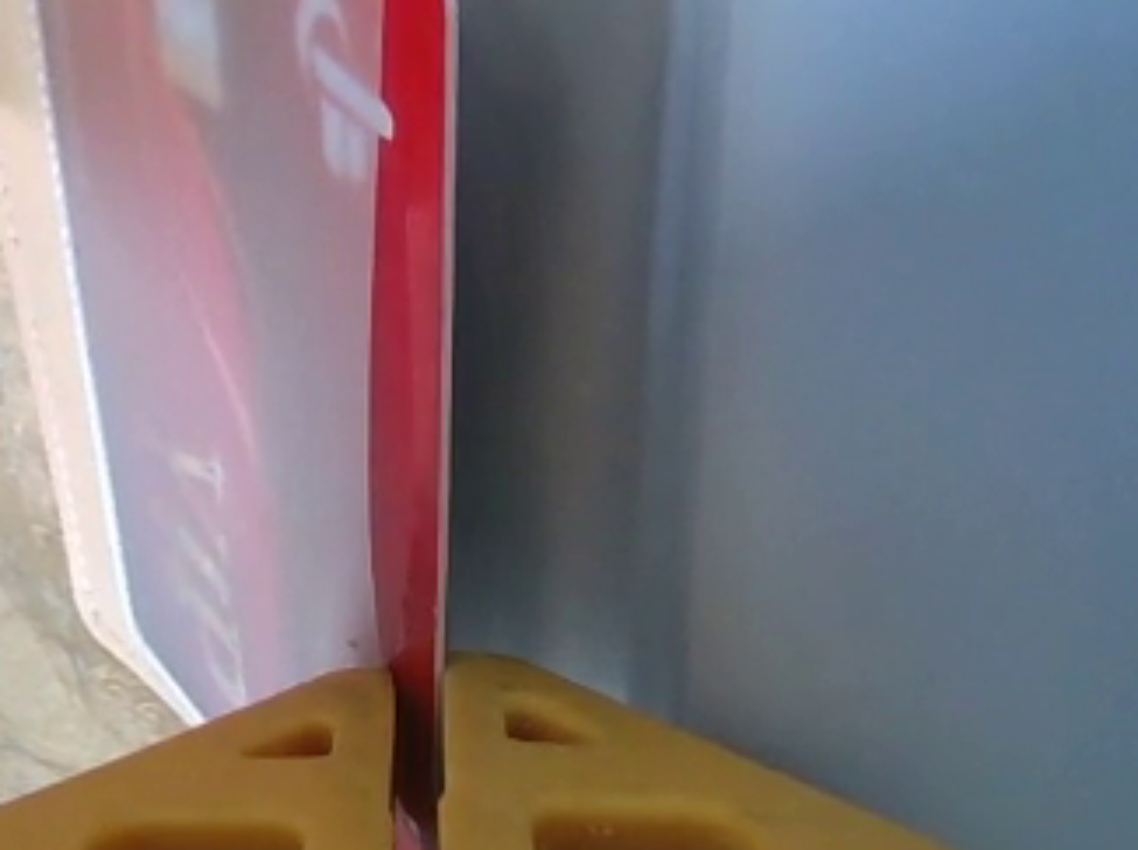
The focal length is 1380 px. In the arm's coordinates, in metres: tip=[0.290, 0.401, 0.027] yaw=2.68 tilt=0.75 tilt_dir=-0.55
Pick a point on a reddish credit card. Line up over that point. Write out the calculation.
Reddish credit card: at (250, 36)
Where the gripper would land: (545, 635)
Error right in the picture ≈ -0.019 m
Error up in the picture ≈ 0.044 m
Picture right, in the arm's axes = (cos(yaw), sin(yaw)) = (cos(2.68), sin(2.68)) = (-0.895, 0.445)
Picture up, in the arm's axes = (-sin(yaw), cos(yaw)) = (-0.445, -0.895)
Move = error right · picture right + error up · picture up = -0.019 · (-0.895, 0.445) + 0.044 · (-0.445, -0.895) = (-0.003, -0.048) m
New position = tip + move = (0.290, 0.401) + (-0.003, -0.048) = (0.287, 0.353) m
Length of the move = √((-0.003)² + (-0.048)²) = 0.048 m
Already lined up (within 0.02 m)? 0.048 ≥ 0.02, so no
